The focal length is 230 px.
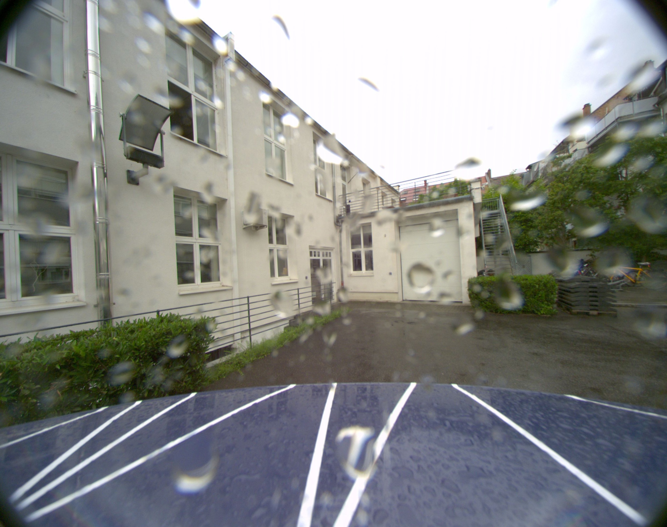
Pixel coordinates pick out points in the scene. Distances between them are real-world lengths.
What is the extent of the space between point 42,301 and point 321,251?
25.7ft

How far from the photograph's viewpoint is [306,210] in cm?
934

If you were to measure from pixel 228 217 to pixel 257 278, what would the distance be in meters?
1.94

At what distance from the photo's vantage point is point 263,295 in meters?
7.29

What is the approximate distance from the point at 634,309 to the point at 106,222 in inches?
508

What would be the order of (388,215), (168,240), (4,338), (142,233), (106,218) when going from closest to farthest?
(4,338)
(106,218)
(142,233)
(168,240)
(388,215)

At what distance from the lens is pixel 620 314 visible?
6487 millimetres

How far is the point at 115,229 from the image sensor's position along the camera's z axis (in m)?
4.38

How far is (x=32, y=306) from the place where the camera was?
3772 millimetres

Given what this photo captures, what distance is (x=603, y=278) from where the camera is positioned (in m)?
9.12

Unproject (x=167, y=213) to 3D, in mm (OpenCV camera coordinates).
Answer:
(-3642, -1139, 5101)

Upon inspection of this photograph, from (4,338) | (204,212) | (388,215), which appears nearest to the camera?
(4,338)

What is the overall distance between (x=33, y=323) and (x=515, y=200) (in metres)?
22.8

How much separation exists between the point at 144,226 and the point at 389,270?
8308mm

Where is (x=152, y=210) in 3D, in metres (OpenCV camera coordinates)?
(-3.79, -1.15, 4.86)

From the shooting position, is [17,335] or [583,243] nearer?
[17,335]

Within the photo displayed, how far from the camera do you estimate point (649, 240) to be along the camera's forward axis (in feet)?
35.9

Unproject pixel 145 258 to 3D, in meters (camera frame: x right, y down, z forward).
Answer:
(-3.84, -0.16, 4.75)

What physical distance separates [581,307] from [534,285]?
3.72ft

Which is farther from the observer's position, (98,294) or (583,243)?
(583,243)

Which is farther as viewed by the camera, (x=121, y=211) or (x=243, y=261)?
(x=243, y=261)

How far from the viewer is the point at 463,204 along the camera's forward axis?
28.4 feet

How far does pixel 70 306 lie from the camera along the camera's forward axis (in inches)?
160
